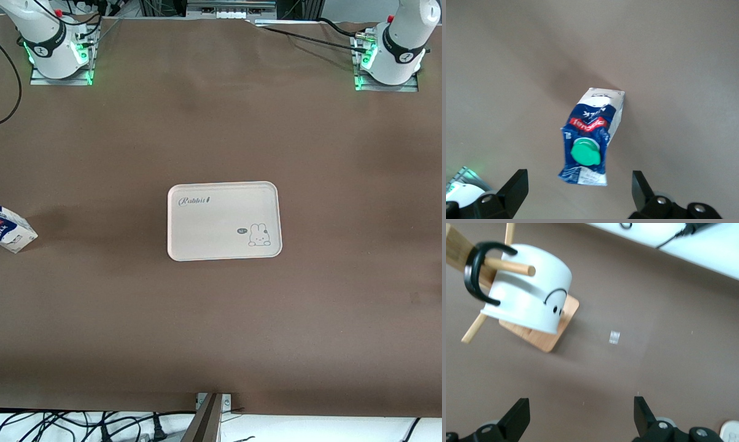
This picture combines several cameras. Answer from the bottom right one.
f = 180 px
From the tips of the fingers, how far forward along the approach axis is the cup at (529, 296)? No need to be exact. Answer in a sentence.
The fingertips would draw even with the cup at (529, 296) after a forward move of 36 millimetres.

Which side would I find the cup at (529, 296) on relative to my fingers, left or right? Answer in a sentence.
Relative to the gripper, the cup at (529, 296) is on the left.

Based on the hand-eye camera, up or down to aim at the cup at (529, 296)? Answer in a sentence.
Seen from the hand camera, aiming at the cup at (529, 296) calls for a shift up.

